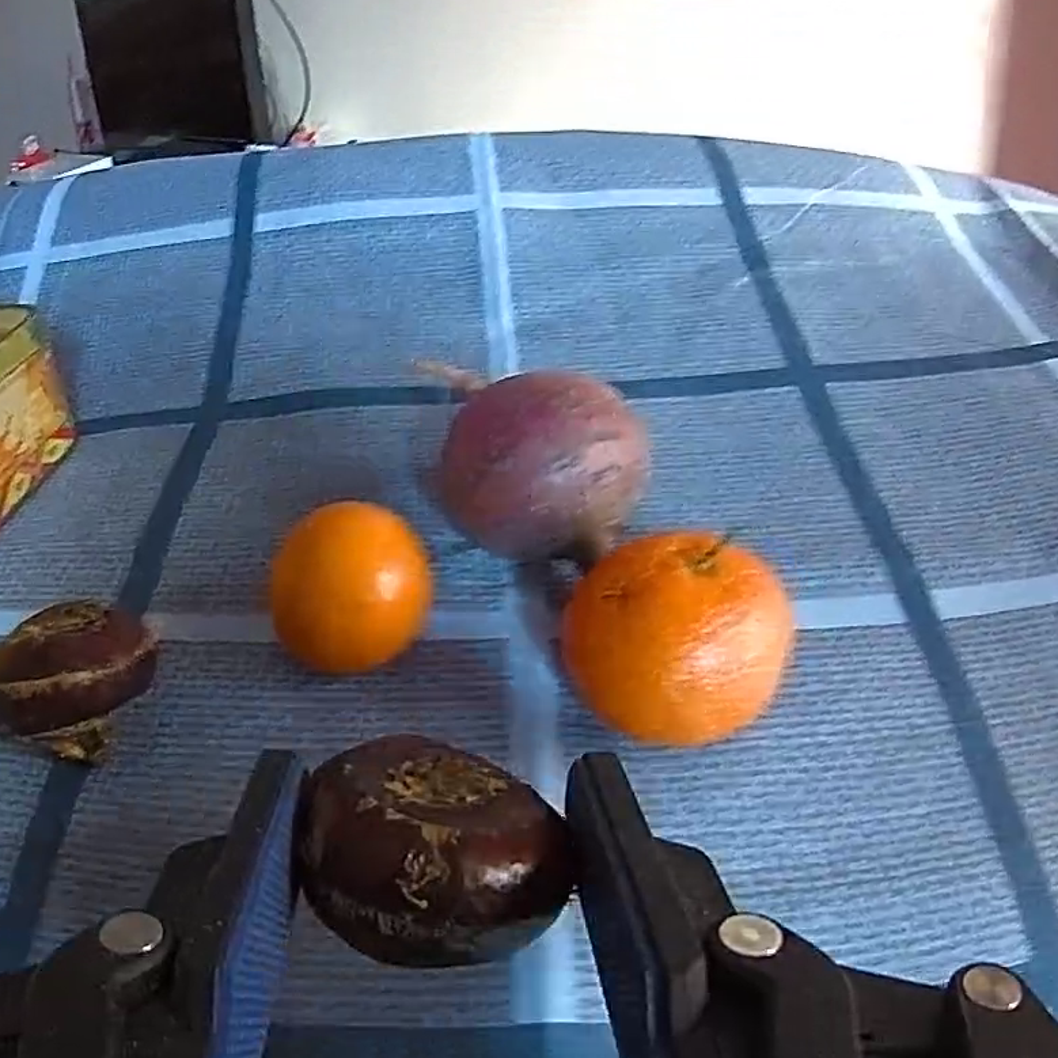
the purple root vegetable measured width = 0.051 m
the dark brown chestnut depth (from camera) = 0.101 m
camera range to the purple root vegetable = 0.189 m
